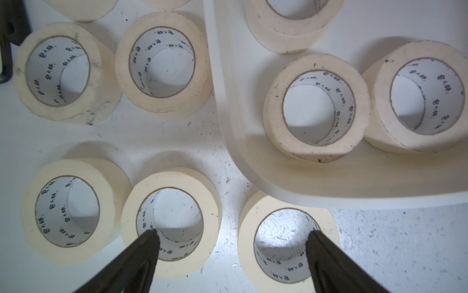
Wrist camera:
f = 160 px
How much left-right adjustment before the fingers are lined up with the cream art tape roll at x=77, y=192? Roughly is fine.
22 centimeters to the left

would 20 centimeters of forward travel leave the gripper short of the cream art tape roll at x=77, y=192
no

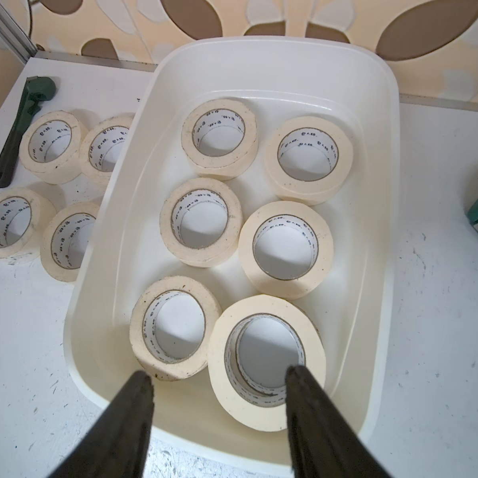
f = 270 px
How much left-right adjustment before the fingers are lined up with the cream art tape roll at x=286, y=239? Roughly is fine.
10 centimeters to the right

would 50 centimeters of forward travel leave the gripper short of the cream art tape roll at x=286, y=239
no

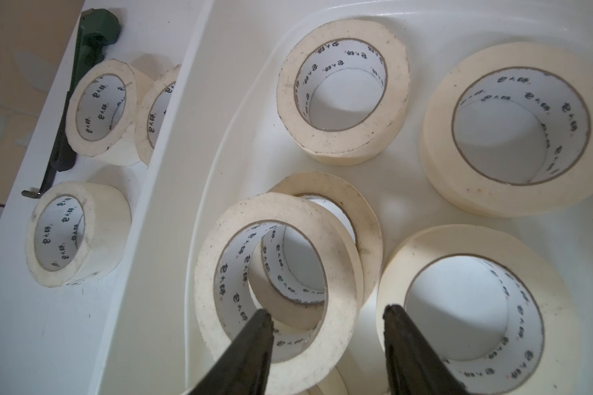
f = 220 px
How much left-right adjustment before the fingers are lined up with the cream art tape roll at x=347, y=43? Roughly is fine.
2 centimeters to the right

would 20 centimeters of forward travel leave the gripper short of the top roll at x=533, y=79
no

